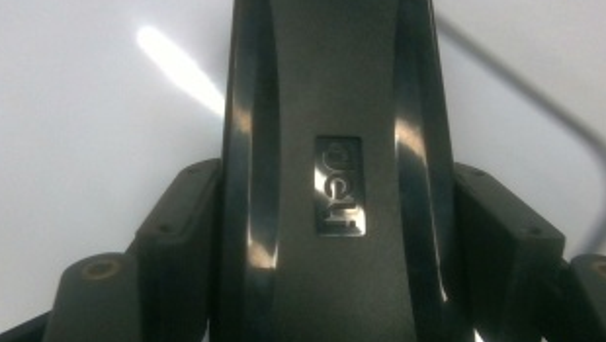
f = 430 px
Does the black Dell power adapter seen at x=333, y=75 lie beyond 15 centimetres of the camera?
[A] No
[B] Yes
[A] No
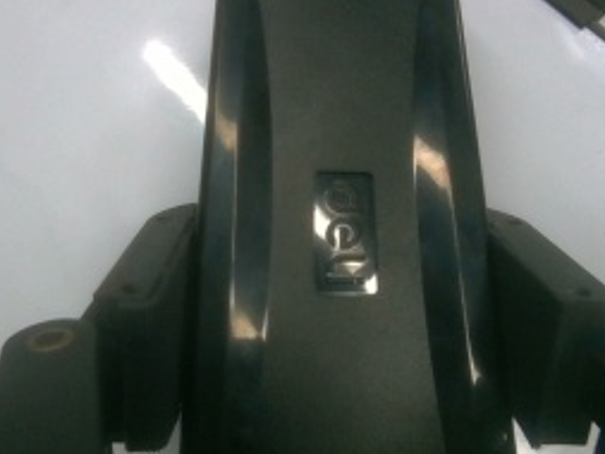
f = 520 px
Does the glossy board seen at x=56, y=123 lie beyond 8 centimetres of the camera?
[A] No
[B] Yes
[B] Yes
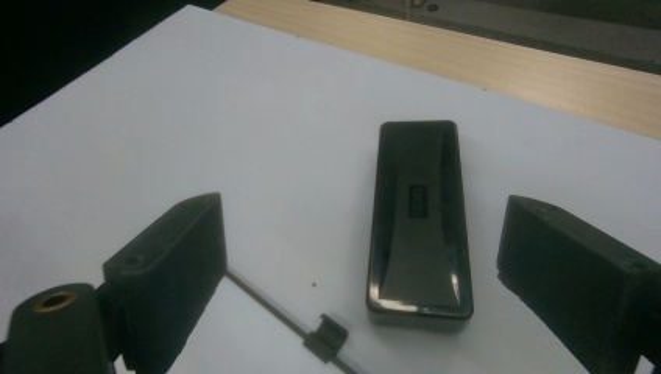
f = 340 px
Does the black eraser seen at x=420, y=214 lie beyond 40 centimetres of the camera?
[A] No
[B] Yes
[A] No
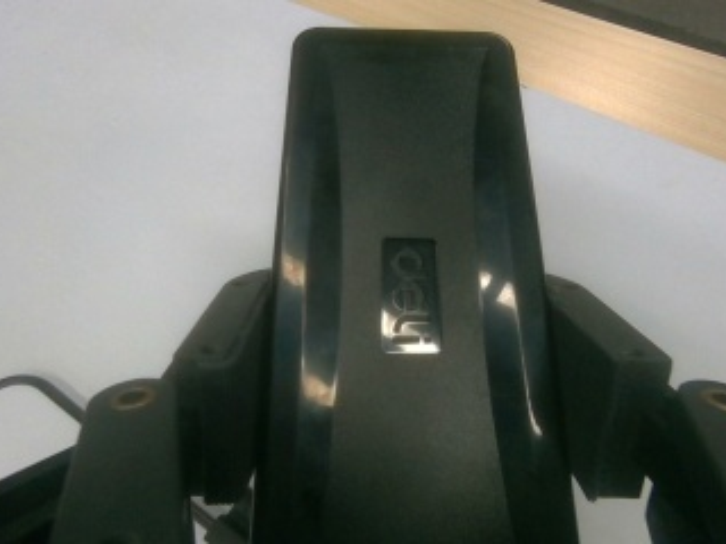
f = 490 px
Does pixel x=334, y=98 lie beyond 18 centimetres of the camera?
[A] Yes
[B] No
[B] No
